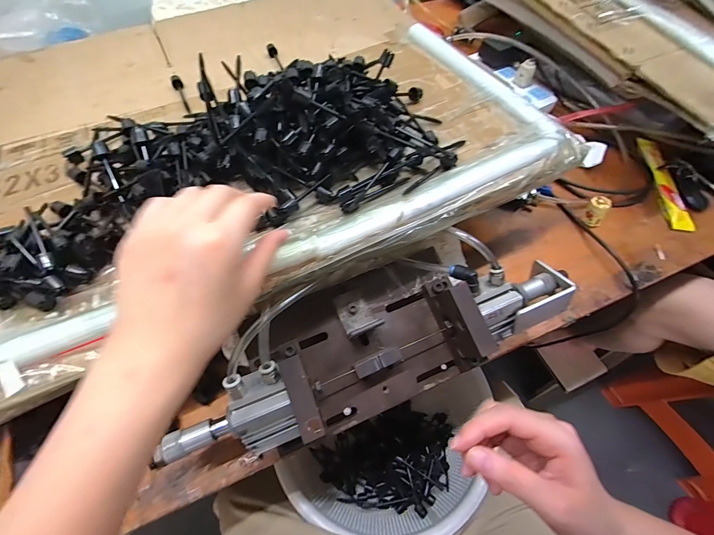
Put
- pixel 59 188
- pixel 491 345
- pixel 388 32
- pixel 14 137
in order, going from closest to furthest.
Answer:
pixel 491 345 → pixel 59 188 → pixel 14 137 → pixel 388 32

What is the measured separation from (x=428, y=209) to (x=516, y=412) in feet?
0.630

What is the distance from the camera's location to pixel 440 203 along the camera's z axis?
0.328 meters

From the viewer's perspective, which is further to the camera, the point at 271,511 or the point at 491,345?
the point at 271,511

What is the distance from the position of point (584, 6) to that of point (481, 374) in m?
0.660

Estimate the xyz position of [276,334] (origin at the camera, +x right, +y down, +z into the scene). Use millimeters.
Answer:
(-93, 78, 373)

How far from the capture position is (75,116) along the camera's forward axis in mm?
431

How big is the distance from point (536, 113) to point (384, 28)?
1.035ft

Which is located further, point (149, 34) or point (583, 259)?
point (149, 34)

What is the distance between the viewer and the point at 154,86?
1.531ft

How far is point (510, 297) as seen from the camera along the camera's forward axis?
329mm

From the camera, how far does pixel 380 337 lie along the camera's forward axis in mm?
365

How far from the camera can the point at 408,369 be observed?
1.181 ft

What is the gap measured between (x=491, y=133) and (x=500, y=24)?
55.6 cm

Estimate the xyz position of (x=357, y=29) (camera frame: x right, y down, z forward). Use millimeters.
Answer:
(1, -400, 544)

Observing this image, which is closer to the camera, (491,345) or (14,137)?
(491,345)

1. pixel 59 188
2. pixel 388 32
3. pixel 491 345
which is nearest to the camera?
pixel 491 345

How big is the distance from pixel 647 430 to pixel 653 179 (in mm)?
823

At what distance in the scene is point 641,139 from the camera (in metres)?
0.586

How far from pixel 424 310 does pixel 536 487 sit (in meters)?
0.197

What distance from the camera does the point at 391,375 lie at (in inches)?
14.07

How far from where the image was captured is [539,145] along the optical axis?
0.363m

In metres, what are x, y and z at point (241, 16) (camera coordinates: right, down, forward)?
(-0.204, -0.442, 0.569)
